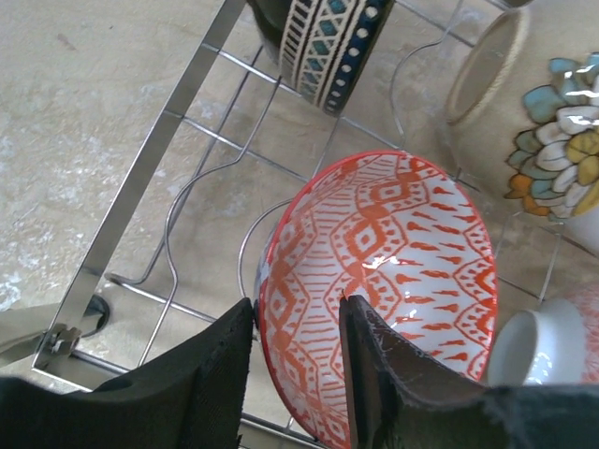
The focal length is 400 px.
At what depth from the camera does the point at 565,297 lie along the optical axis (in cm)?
18.5

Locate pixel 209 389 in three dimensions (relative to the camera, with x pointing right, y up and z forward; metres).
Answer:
(-0.015, -0.027, 0.067)

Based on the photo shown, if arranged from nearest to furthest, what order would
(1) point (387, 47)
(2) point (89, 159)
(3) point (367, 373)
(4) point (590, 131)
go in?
(3) point (367, 373) < (4) point (590, 131) < (2) point (89, 159) < (1) point (387, 47)

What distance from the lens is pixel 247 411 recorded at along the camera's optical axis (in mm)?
88

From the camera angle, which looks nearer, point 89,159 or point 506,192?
point 506,192

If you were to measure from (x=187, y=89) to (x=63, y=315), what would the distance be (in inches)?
4.43

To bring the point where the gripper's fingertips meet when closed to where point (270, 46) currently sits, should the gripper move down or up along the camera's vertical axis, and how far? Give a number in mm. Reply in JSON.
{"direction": "up", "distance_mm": 103}

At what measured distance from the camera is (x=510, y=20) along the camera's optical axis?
0.173 meters

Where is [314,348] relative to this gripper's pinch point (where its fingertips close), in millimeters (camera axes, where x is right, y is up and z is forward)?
(4, -24, 14)

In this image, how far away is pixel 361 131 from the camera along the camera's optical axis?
268mm

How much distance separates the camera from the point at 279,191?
10.01 inches

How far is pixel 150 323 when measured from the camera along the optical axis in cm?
23.4

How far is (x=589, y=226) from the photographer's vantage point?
0.196 meters

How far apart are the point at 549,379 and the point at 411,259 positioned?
0.077 meters

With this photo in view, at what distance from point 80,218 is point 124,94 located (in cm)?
7.7

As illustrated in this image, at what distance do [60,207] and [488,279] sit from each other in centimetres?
22.8

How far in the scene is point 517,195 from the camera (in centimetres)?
17.8

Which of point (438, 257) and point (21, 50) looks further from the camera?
point (21, 50)

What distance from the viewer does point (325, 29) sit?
144 mm

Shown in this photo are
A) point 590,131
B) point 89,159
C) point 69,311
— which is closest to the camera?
point 590,131

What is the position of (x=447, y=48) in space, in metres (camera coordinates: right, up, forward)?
(0.108, 0.128, 0.285)

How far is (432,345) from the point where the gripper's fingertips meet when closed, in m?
0.066

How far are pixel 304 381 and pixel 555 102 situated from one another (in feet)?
0.473

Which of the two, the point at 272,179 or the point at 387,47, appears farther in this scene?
the point at 387,47

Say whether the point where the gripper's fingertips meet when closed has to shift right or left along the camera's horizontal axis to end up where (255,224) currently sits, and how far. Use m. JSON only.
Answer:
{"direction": "left", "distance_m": 0.028}

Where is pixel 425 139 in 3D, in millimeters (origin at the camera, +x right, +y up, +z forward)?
(88, 59, 274)

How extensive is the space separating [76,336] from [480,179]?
0.197m
